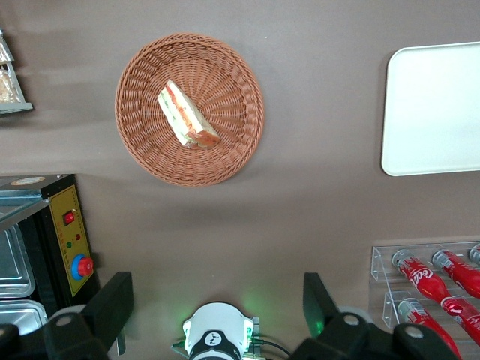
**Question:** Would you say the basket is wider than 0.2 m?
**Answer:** Yep.

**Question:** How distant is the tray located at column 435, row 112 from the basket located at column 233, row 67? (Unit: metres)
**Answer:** About 0.437 m.

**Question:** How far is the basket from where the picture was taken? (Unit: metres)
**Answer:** About 0.557 m.

